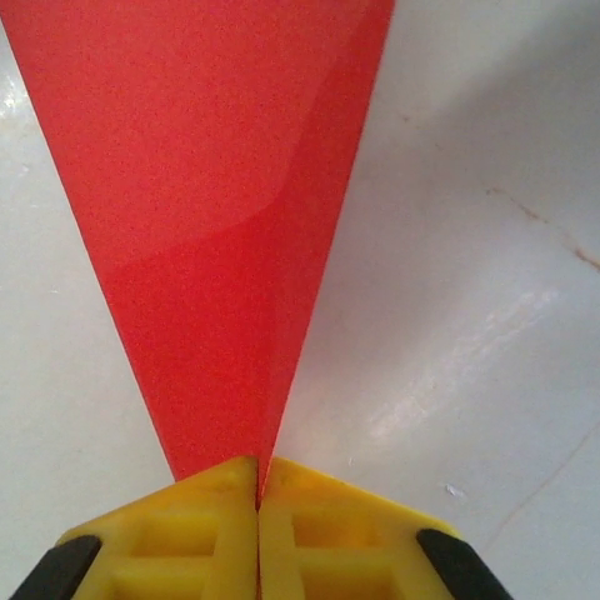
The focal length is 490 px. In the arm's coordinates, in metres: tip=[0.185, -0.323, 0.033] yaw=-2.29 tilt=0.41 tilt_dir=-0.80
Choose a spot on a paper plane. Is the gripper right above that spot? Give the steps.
Paper plane: at (211, 225)
Going straight down, the gripper lands at: (256, 452)
Gap right in the image ≈ -0.009 m
Gap up in the image ≈ 0.050 m
Image right, in the arm's axes = (cos(yaw), sin(yaw)) = (cos(-2.29), sin(-2.29)) = (-0.659, -0.752)
Image up, in the arm's axes = (-sin(yaw), cos(yaw)) = (0.752, -0.659)
Move = gap right × image right + gap up × image up = -0.009 × (-0.659, -0.752) + 0.050 × (0.752, -0.659) = (0.044, -0.026) m
Goal = tip + move = (0.185, -0.323) + (0.044, -0.026) = (0.229, -0.349) m
Length of the move = √(0.044² + (-0.026)²) = 0.051 m
Lined up (within 0.02 m)? 0.051 ≥ 0.02, so no
